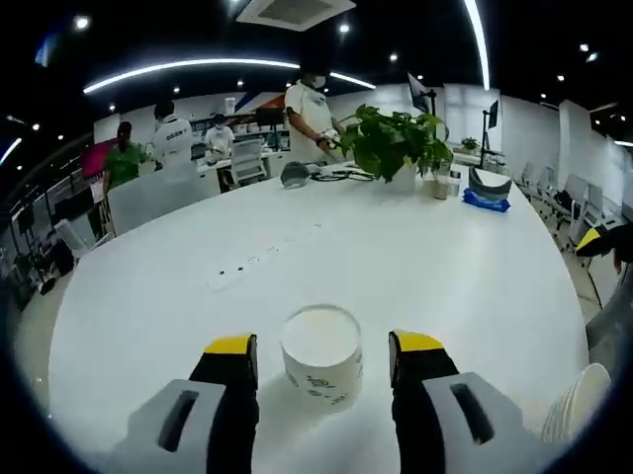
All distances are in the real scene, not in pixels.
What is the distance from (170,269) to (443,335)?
1.546ft

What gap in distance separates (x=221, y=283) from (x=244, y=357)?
0.254m

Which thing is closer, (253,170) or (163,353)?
(163,353)

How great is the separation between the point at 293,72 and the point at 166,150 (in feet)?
14.441

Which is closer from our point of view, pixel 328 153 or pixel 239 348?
pixel 239 348

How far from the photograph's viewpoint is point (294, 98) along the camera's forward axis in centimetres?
131.4

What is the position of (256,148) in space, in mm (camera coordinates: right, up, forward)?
(-917, 1248, 2687)

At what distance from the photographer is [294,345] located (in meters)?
0.117

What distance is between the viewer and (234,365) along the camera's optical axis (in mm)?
72

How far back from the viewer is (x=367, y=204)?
583mm

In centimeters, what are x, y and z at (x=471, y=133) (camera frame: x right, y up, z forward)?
(376.7, 258.3, 377.6)

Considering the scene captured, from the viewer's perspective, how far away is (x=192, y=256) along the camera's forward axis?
38.2 cm

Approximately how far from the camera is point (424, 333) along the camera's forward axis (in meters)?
0.199

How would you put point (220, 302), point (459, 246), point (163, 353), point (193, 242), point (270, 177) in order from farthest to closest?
point (270, 177), point (193, 242), point (459, 246), point (220, 302), point (163, 353)

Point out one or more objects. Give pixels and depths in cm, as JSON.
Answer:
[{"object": "white desk", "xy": [414, 267], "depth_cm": 31.1}, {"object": "single paper cup", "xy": [318, 354], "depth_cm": 11.0}]

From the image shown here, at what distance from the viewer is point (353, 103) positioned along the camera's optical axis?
212.83 inches

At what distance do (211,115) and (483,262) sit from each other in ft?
18.278

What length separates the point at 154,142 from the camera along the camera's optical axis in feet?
4.347
